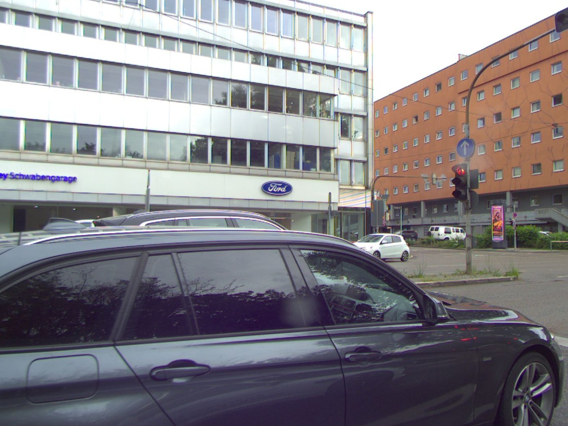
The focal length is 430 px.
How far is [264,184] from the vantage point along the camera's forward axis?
2678 centimetres

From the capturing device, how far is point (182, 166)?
24.8 metres

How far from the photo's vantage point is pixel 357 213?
34686mm

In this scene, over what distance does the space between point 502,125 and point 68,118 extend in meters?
57.7

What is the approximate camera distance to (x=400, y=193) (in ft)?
265

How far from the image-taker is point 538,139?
56.8 meters

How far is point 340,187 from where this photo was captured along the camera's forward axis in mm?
33079

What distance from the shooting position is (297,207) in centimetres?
2877

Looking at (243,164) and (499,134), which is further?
(499,134)

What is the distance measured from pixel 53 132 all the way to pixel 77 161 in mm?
6426

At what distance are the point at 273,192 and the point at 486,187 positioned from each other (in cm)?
4726

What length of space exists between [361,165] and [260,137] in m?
11.1

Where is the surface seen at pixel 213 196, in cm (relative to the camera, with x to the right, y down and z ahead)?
(-425, -96, 2560)

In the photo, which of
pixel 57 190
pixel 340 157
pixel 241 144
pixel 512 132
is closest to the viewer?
pixel 57 190

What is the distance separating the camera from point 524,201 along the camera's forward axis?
61.7m

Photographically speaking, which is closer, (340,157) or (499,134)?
(340,157)

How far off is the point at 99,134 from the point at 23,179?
17.1 ft

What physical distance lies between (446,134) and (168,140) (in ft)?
183

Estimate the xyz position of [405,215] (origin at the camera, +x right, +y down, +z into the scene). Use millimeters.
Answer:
(21926, 455, 78841)

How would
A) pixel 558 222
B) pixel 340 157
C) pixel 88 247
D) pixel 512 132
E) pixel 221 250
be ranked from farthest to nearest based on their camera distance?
pixel 512 132
pixel 558 222
pixel 340 157
pixel 221 250
pixel 88 247

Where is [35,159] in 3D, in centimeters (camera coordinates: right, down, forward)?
(-1289, -266, 2165)

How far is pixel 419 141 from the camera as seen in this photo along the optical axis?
76560mm

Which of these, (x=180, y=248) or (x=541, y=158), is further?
(x=541, y=158)
